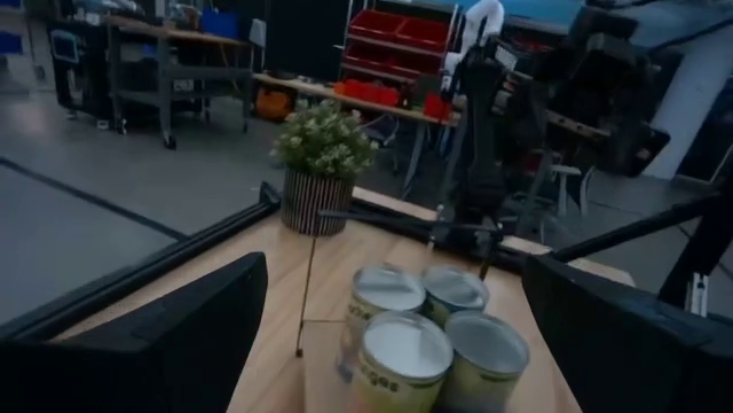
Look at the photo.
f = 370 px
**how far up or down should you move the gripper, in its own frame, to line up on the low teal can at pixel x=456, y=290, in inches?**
Down 5.5 inches

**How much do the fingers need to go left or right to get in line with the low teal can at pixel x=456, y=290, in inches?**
Right 2.9 inches

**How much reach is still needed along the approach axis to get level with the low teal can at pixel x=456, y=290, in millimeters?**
211 millimeters

